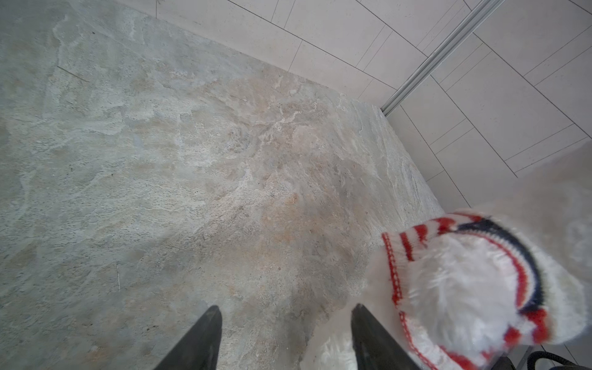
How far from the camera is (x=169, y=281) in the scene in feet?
0.70

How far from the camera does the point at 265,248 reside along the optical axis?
0.28m

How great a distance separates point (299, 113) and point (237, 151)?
224 millimetres

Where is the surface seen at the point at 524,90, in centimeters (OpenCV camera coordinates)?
(63.0, -26.4, 54.6)

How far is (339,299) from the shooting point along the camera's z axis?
301mm

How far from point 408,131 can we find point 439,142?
11.7cm

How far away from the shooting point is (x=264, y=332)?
0.23 meters

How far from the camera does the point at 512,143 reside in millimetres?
562

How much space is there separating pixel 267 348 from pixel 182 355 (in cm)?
19.5

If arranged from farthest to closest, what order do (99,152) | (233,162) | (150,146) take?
(233,162) > (150,146) > (99,152)

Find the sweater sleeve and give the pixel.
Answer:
[416, 238]

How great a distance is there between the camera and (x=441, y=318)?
0.344ft

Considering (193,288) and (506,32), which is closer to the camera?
(193,288)

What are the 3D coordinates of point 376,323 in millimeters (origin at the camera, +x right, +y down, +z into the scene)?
(34, 45, 78)

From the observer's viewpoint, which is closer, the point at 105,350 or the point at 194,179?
the point at 105,350

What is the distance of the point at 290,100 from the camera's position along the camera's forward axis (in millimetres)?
508

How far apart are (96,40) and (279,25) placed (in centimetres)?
37.9

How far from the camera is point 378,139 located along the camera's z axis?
65.1 centimetres
